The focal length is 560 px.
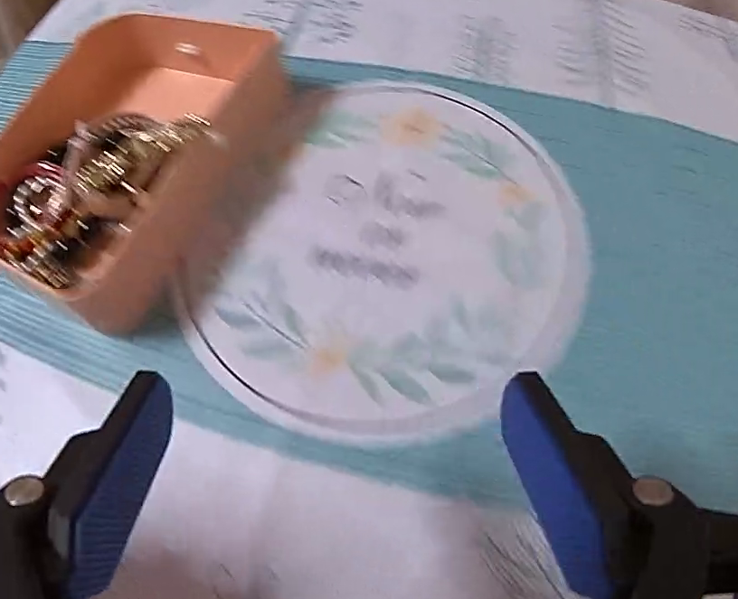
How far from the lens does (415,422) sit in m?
0.23

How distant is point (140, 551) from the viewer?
0.20 metres

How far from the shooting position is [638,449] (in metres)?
0.21

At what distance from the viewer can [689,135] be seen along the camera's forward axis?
0.936 feet

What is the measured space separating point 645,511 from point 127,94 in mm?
357

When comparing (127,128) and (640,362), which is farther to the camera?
(127,128)

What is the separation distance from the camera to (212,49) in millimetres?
294

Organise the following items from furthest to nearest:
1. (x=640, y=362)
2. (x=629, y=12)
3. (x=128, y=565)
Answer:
(x=629, y=12)
(x=640, y=362)
(x=128, y=565)

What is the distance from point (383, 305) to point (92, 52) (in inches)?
9.47

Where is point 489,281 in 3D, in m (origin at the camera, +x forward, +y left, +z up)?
(0.251, -0.055, 0.008)

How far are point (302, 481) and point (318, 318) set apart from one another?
7.3cm

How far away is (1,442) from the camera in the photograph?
223mm

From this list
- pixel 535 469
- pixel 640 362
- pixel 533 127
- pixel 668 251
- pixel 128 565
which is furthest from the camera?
pixel 533 127

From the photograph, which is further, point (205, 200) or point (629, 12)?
point (629, 12)

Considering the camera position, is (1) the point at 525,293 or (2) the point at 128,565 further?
(1) the point at 525,293

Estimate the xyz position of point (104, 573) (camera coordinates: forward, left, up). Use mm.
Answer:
(74, 41, -46)

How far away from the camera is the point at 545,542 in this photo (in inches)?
7.86

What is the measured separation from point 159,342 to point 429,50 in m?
0.24

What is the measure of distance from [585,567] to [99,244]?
0.26m

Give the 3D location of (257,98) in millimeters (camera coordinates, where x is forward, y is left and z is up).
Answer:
(276, 59, 106)

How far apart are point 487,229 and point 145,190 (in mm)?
169

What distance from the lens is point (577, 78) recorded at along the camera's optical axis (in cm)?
30.8

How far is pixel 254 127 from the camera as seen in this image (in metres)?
0.28
